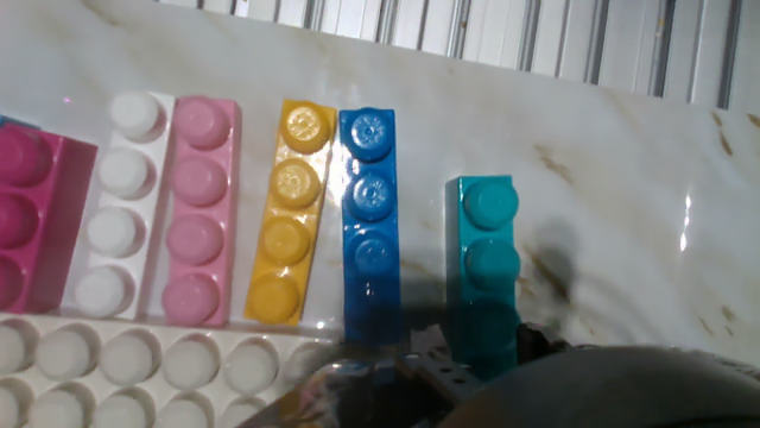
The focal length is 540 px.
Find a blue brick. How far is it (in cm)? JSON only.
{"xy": [368, 124], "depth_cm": 28.0}
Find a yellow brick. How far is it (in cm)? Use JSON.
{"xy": [276, 299], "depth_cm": 28.8}
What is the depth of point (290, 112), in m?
0.293
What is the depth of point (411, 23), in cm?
34.1
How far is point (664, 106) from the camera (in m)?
0.351
